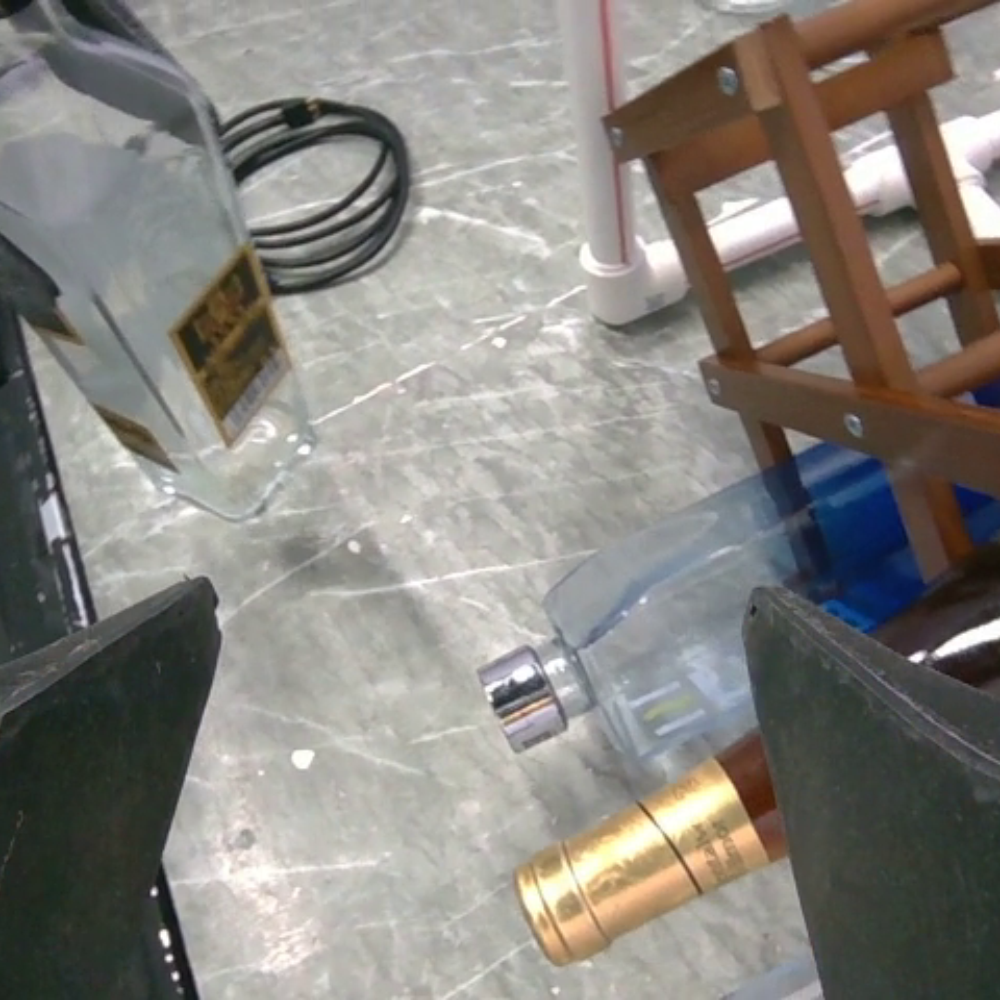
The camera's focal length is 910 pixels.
1. Does the right side of the frame lie nearer to the gold cap @ <673, 844> than the left side does?
Yes.
2. Which side of the gripper, left or right, faces away from the gold cap @ <673, 844> in the camera image?
Left.
